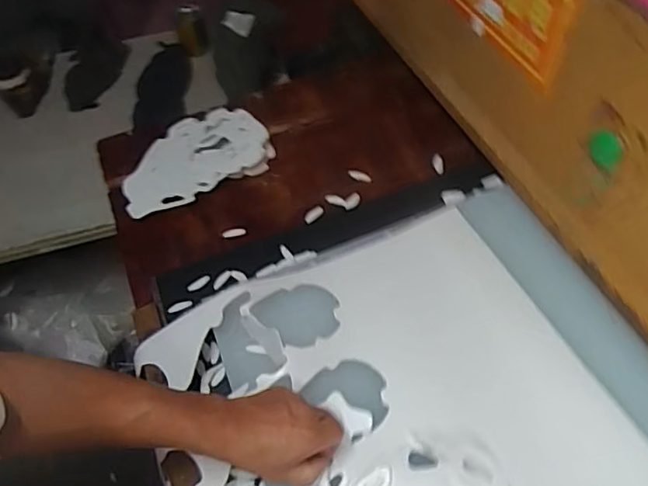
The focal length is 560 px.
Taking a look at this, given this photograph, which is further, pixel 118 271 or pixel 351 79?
pixel 118 271

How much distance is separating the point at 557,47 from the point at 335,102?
1.467 ft

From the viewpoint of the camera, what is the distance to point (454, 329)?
669 mm

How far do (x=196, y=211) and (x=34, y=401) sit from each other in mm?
419

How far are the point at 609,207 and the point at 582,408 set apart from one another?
22.5cm

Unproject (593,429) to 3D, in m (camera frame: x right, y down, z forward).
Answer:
(0.293, 0.203, 0.604)

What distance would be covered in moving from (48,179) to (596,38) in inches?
40.34

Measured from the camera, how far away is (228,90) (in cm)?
122.3

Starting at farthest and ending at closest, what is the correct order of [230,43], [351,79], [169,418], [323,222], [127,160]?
1. [230,43]
2. [351,79]
3. [127,160]
4. [323,222]
5. [169,418]

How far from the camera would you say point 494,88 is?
88.4 cm

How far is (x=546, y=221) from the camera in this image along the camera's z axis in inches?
27.53

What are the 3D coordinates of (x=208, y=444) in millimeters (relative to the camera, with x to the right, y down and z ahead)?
(-106, 186, 512)

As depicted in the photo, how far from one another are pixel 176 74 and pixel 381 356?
2.988ft

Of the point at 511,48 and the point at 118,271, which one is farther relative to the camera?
the point at 118,271

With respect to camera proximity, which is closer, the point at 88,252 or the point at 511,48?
the point at 511,48

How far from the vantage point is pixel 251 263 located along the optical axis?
2.586ft

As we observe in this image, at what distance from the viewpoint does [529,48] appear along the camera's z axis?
2.211 ft

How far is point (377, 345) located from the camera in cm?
66.5

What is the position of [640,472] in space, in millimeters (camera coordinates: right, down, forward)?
(329, 239, 578)

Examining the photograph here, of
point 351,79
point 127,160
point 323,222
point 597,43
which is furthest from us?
point 351,79

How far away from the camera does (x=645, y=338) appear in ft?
2.05

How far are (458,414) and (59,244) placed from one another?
788 millimetres

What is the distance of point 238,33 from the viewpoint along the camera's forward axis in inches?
43.90
